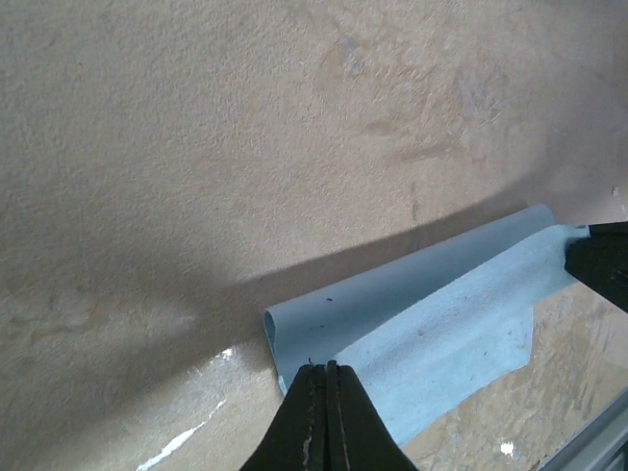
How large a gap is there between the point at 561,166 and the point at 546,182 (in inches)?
0.57

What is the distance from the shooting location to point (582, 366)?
231 mm

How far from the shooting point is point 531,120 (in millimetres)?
171

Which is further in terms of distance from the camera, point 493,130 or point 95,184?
point 493,130

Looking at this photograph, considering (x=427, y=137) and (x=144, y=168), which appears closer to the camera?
(x=144, y=168)

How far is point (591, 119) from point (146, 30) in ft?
0.670

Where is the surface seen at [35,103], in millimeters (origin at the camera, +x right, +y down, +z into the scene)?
(-55, -26, 81)

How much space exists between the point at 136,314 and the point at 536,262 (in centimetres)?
13.7

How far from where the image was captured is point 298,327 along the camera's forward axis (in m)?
0.116

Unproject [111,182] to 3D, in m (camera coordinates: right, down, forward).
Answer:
(-0.044, -0.012, 0.090)

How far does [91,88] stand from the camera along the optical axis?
86mm

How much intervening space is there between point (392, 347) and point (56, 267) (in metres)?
0.093

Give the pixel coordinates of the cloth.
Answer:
[445,325]

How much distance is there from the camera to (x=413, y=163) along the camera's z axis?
0.138 metres

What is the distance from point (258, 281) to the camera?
0.369 feet

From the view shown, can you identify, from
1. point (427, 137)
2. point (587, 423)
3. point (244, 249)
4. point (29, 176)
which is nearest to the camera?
point (29, 176)

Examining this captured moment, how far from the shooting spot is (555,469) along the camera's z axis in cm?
23.5

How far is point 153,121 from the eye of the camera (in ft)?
0.305
